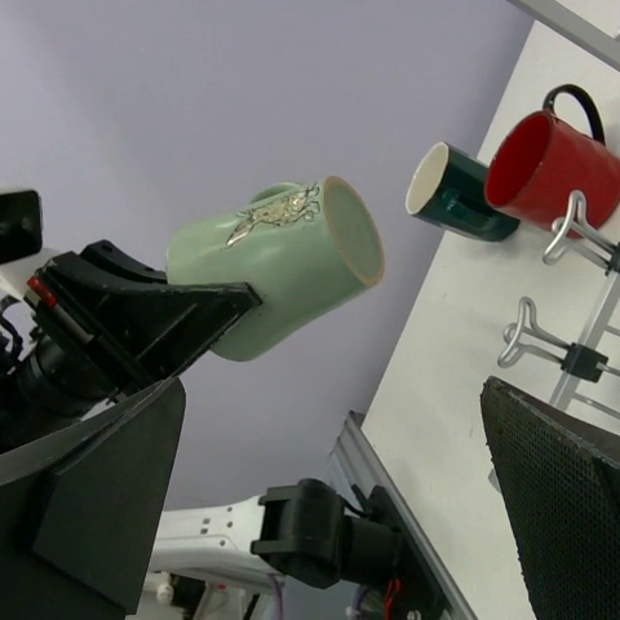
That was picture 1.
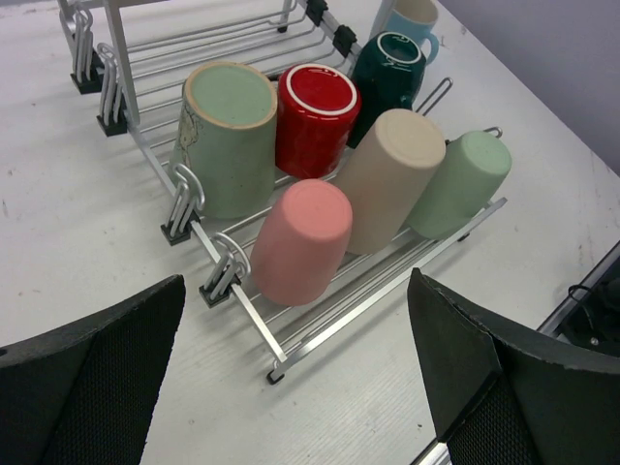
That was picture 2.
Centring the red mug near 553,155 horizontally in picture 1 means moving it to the left.
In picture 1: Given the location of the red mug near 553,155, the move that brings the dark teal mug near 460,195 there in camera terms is 43 mm right, 3 mm up and 121 mm back.
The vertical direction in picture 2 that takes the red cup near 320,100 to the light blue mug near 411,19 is up.
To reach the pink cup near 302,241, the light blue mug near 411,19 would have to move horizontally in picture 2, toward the left.
